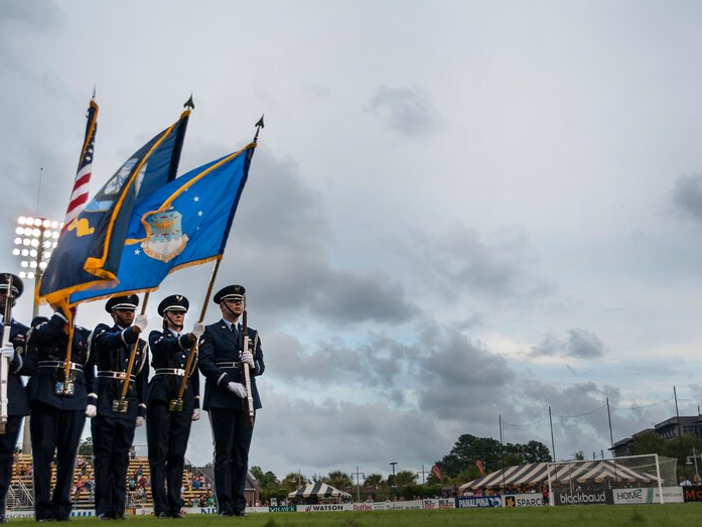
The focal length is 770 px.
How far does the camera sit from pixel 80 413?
934 cm

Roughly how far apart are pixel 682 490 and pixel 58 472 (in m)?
24.2

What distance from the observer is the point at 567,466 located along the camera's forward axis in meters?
31.5

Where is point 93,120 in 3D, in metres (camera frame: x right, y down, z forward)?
(-3.49, -1.94, 10.40)

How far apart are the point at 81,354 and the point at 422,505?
19774 mm

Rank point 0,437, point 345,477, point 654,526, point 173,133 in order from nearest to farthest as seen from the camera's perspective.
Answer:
point 654,526
point 0,437
point 173,133
point 345,477

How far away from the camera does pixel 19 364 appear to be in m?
8.88

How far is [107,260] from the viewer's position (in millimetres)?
9166

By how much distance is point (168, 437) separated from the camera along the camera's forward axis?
408 inches

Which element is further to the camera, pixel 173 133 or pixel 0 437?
pixel 173 133

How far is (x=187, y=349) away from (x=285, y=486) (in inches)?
2112

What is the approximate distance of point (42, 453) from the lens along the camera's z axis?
9071 mm

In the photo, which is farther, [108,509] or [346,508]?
[346,508]

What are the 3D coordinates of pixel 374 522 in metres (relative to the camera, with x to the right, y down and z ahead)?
(0.20, 2.27, 6.76)

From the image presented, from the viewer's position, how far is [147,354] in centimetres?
1036

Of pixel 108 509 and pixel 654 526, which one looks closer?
pixel 654 526

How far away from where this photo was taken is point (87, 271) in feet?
29.8

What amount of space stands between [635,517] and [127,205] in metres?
6.85

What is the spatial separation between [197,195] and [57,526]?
5.53m

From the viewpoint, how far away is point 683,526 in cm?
530

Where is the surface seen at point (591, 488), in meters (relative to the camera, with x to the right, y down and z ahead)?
(8.88, 8.29, 28.62)

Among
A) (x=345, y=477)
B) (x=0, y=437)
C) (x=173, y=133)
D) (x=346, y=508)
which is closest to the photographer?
(x=0, y=437)

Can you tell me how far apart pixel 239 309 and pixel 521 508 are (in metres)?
5.24
